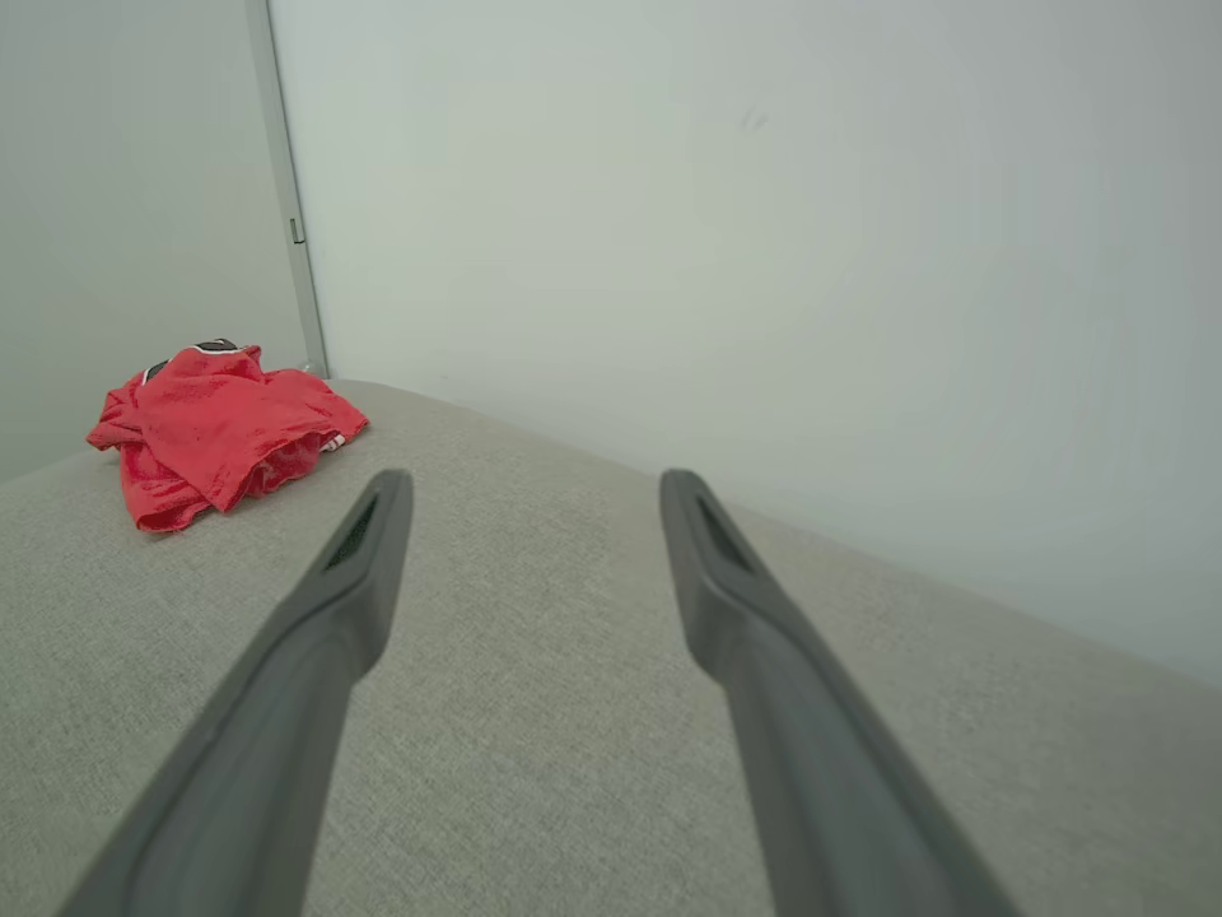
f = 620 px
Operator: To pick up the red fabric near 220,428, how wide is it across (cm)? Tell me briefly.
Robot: I'd say 16.8 cm.
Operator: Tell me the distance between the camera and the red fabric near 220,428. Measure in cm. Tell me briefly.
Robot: Depth: 42.9 cm.
